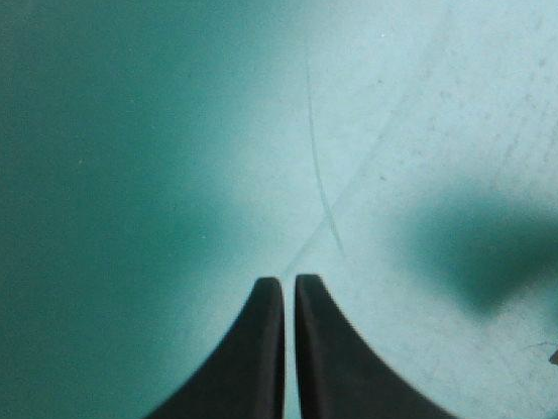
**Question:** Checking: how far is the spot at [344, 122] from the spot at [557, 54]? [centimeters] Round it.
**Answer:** about 13 centimeters

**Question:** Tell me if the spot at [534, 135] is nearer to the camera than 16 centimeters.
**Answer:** no

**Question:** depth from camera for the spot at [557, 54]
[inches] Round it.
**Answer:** about 11 inches

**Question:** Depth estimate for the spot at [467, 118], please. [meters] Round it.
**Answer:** about 0.27 meters

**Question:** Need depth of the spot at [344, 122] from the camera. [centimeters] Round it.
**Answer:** about 26 centimeters

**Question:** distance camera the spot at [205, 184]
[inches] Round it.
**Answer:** about 10 inches

